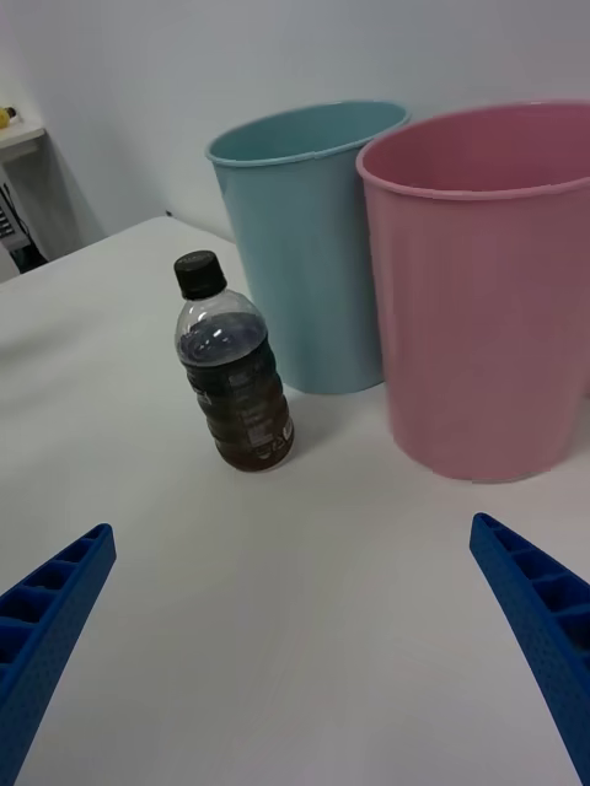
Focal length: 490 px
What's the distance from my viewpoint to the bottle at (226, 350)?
The depth is 33.3 centimetres.

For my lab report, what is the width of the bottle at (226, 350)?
Best guess: 6.3 centimetres.

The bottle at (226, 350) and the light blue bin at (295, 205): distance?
Around 11.7 centimetres, point to point.

